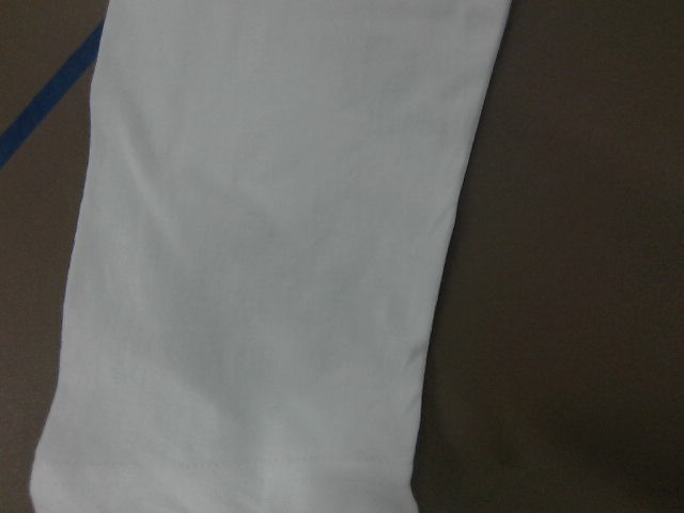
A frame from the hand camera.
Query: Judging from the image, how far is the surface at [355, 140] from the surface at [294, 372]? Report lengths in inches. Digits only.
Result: 3.5
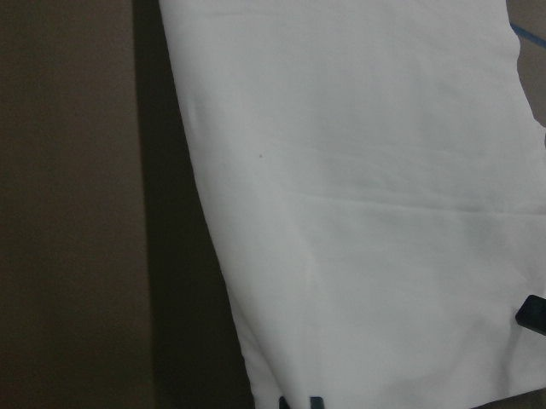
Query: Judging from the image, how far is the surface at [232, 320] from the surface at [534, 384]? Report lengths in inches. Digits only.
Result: 9.8
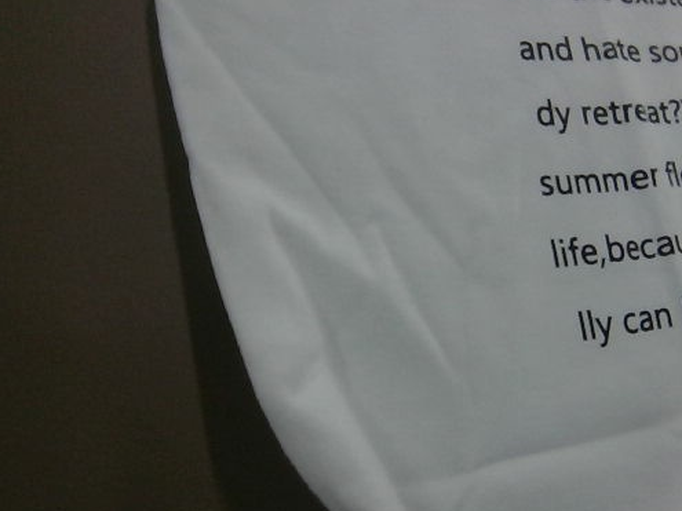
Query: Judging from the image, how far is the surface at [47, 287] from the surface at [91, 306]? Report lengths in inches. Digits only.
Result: 0.4
